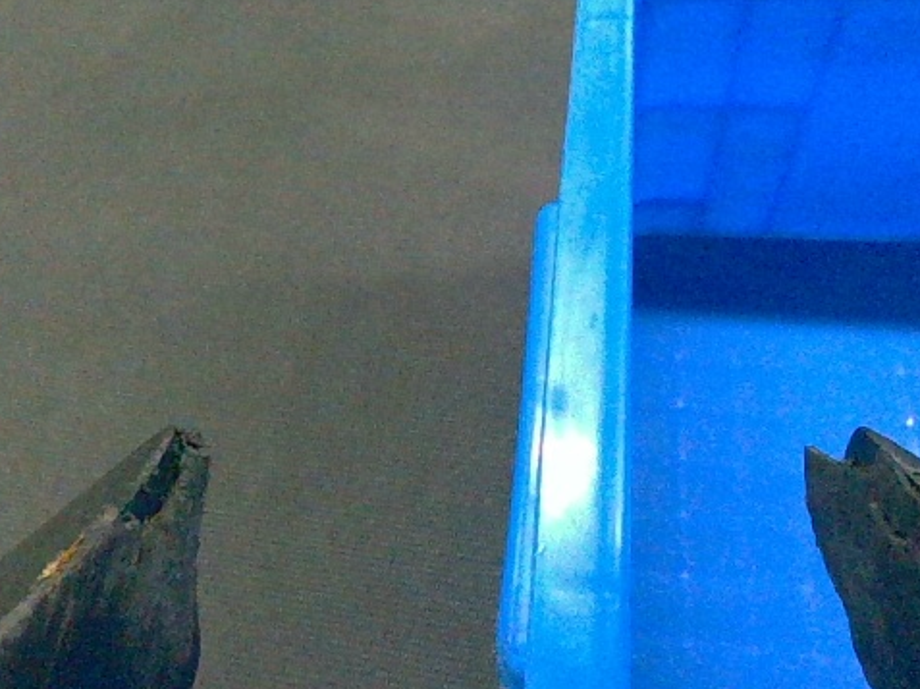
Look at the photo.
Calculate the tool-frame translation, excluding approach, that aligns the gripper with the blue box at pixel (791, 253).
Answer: right 5.7 in / down 3.8 in
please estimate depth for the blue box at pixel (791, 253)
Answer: 13.8 in
